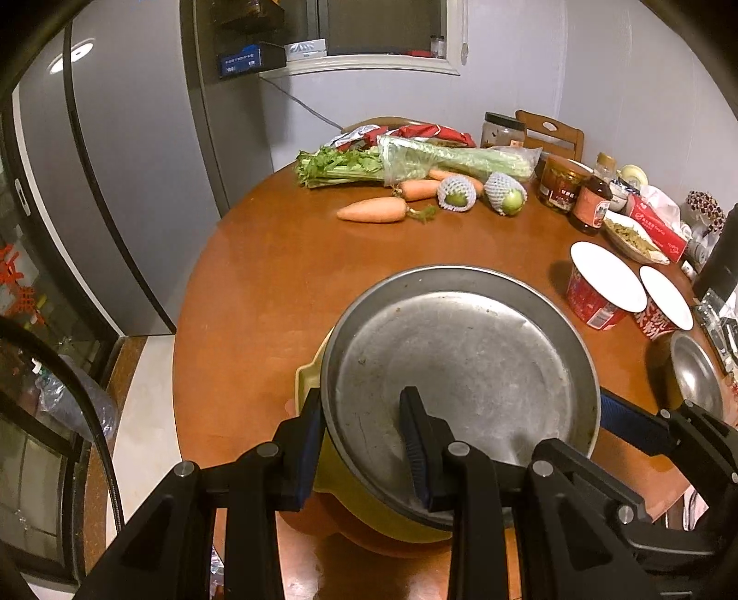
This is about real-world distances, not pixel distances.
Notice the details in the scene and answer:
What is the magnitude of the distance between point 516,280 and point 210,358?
0.791 ft

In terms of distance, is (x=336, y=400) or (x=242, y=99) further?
(x=242, y=99)

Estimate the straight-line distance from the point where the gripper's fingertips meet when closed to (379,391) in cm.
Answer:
0.8

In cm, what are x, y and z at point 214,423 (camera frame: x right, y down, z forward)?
(-11.5, 7.6, 18.2)

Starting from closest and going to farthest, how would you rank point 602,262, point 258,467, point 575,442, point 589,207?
point 258,467 < point 575,442 < point 602,262 < point 589,207

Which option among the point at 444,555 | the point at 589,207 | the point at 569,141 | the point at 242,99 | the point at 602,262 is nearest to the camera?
the point at 444,555

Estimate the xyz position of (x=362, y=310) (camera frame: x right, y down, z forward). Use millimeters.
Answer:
(-2, -6, 144)

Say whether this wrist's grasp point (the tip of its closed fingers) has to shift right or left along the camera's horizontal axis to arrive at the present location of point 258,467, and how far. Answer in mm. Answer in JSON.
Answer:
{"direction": "left", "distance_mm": 30}

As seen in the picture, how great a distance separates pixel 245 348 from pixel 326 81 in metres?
1.313

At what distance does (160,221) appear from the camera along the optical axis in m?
0.707

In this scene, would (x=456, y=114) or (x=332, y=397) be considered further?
(x=456, y=114)

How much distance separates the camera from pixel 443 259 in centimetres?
30.3

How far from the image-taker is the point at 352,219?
13.67 inches

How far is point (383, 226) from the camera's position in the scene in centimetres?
34.6

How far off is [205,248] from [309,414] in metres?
0.332

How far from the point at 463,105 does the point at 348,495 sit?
154.6 centimetres

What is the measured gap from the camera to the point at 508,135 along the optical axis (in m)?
0.435

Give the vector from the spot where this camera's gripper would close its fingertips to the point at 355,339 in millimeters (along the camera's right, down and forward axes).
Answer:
(-5, -26, 12)

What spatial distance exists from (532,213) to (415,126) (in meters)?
0.250

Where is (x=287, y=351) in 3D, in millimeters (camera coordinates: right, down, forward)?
(-65, 24, 226)

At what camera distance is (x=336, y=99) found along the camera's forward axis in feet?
3.296

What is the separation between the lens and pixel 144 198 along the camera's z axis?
0.630 meters

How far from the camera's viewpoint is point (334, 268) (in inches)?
11.52

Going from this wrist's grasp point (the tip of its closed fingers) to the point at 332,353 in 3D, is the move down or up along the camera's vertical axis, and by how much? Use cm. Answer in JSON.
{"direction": "up", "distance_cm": 2.1}

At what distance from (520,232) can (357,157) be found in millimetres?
270

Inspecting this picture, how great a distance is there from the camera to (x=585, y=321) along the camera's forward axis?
239 mm

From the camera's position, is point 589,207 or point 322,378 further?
point 589,207
